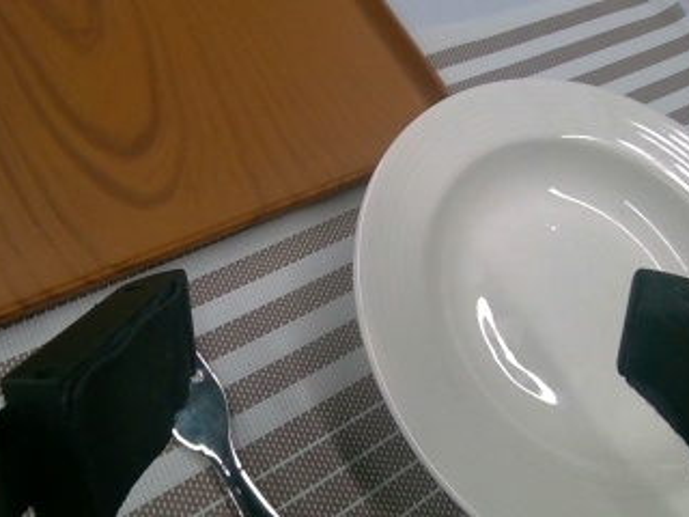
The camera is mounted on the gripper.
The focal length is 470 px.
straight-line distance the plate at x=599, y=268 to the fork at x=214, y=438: 18.5 cm
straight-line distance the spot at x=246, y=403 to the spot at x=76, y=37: 19.2 cm
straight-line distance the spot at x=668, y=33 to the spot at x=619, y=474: 29.6 cm
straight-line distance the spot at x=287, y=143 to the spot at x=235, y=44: 6.6 cm
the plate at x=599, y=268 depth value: 21.8 cm
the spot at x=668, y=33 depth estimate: 30.8 cm
